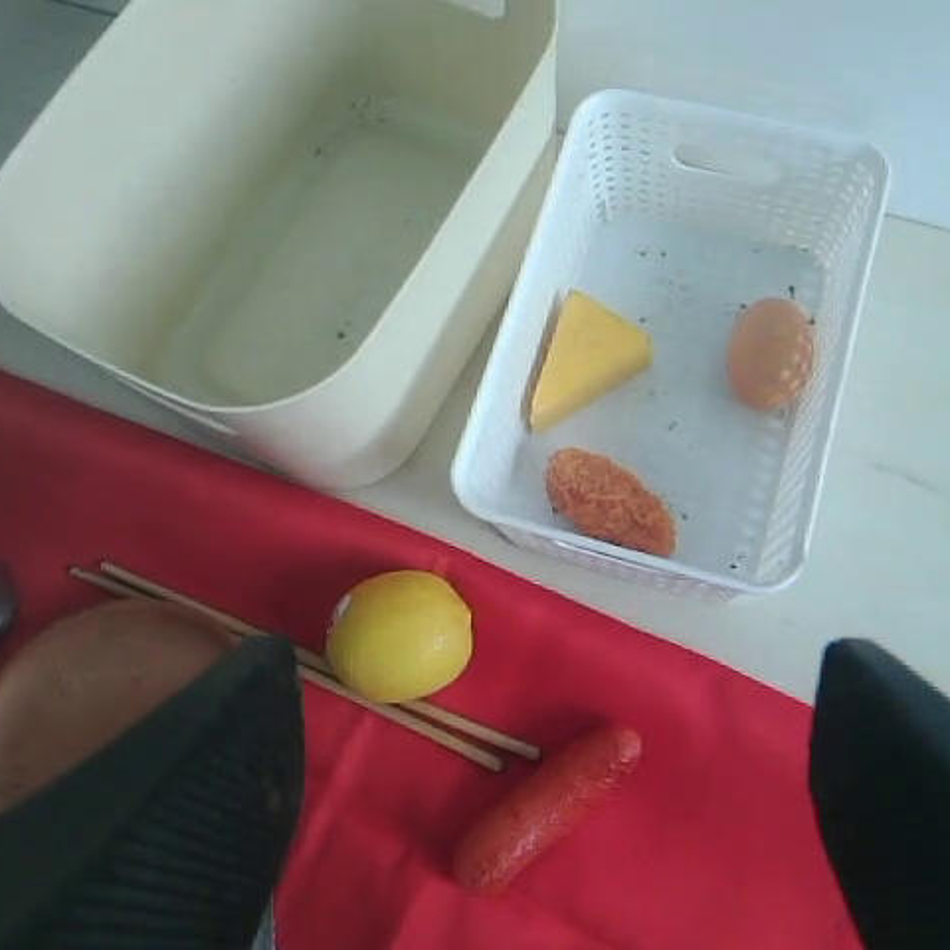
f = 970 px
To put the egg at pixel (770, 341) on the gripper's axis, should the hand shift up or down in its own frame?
down

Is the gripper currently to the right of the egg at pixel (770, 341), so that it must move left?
nope

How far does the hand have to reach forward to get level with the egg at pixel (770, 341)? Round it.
around 14 inches

